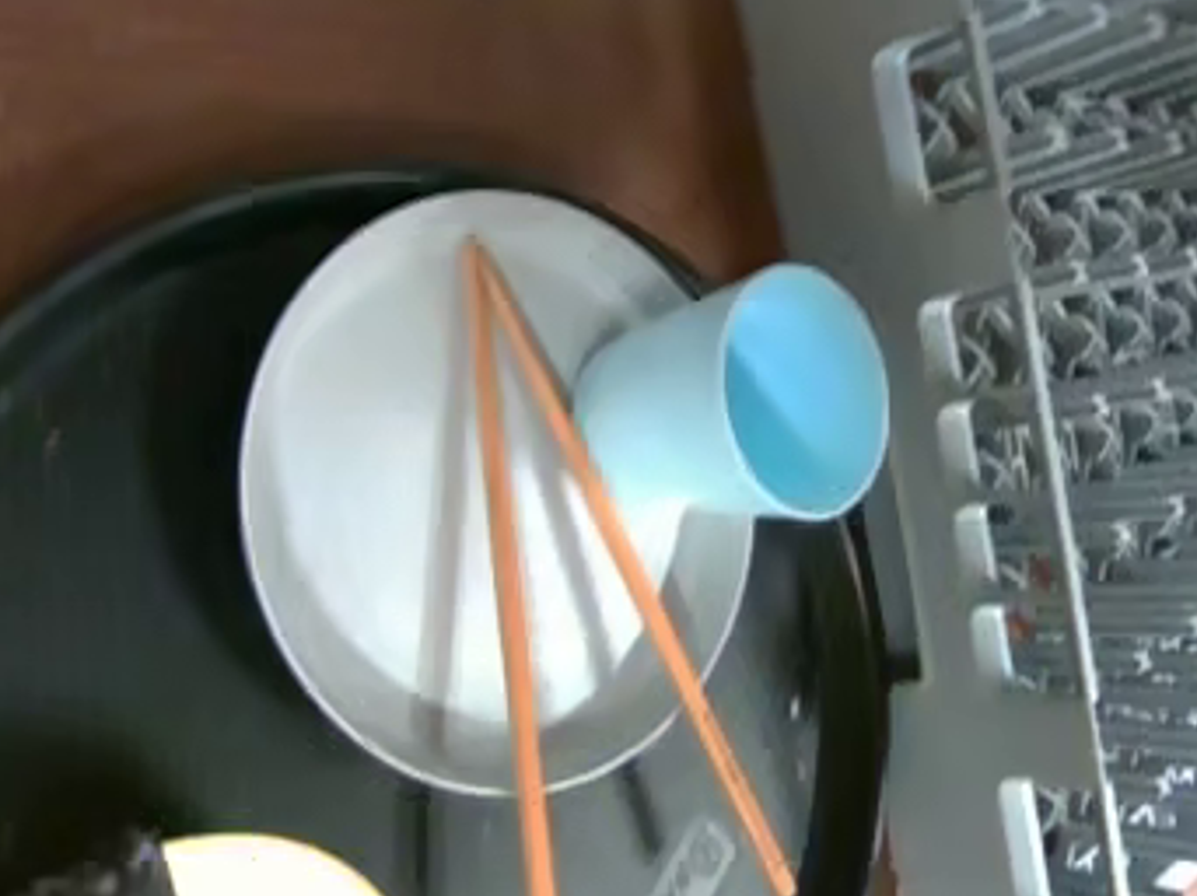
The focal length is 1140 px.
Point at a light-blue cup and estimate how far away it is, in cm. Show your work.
Pixel: (789, 446)
Edges: (608, 480), (879, 357)
Apparent size = sqrt((879 - 608)^2 + (480 - 357)^2) = 298 px
Real size ≈ 9.7 cm
Distance = focal length * real size / apparent size = 1140 * 9.7 / 298 = 37.1 cm
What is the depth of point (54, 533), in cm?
28.3
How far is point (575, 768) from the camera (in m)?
0.36
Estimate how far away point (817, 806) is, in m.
0.46
